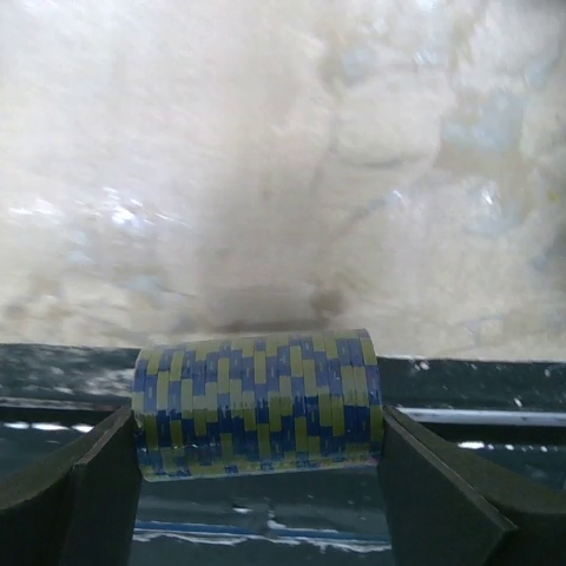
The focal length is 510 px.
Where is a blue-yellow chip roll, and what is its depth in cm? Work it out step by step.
Pixel: (255, 406)
Edge pixels: (135, 414), (380, 395)
Size in pixels = sqrt((380 - 135)**2 + (414 - 395)**2) = 246 px
True size ~ 6.3 cm
Depth = focal length * true size / size in pixels = 510 * 6.3 / 246 = 13.1 cm
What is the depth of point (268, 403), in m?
0.128
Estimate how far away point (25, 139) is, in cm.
16.4
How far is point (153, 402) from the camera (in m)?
0.131
